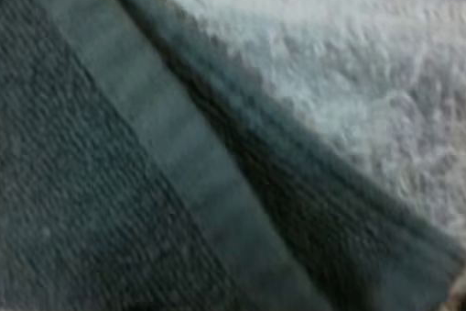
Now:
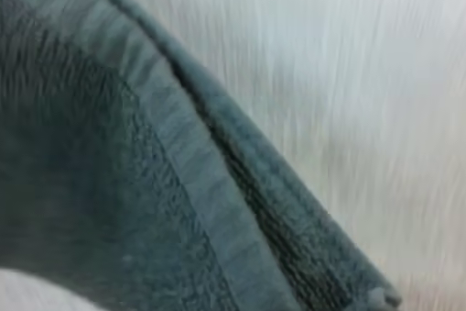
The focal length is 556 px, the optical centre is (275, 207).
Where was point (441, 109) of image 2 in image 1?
out of view
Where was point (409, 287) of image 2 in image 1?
out of view
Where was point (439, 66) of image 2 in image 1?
out of view
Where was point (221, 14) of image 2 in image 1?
out of view
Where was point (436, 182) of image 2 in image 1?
out of view
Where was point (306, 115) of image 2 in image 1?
out of view
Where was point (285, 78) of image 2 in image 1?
out of view
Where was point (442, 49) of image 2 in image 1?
out of view
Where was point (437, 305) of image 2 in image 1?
out of view
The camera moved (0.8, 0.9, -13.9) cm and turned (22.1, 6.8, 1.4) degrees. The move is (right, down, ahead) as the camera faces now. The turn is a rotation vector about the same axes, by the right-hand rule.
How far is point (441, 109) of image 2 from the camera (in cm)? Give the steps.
Match in image 1: out of view, so can't triangulate
Depth ≈ 27.0 cm
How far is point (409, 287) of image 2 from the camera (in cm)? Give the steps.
Match in image 1: out of view, so can't triangulate
Depth ≈ 27.6 cm
